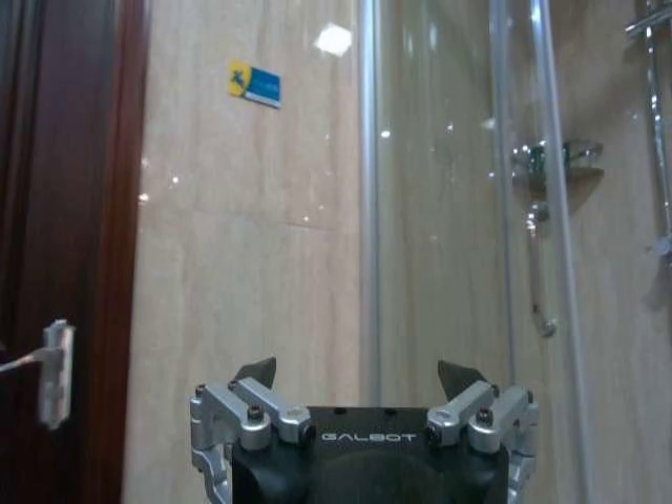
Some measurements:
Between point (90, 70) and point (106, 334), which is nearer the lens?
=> Point (106, 334) is in front.
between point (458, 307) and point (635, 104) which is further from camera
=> Point (635, 104) is farther.
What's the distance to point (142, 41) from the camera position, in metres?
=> I'd estimate 0.670 m.
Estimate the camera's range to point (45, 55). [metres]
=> That's 0.679 m.
